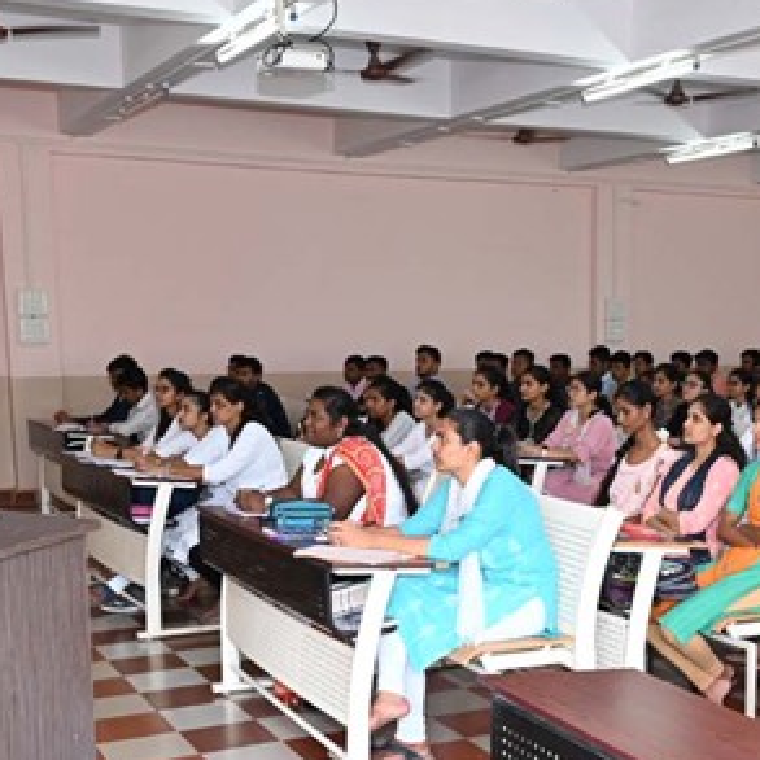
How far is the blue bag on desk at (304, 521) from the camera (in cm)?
418.4
